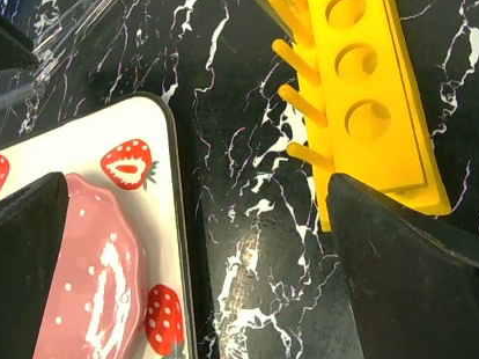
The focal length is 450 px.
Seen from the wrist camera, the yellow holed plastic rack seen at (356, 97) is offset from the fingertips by eight centimetres to the right.
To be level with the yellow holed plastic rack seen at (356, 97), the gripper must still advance seven centimetres.
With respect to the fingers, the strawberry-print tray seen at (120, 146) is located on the left.
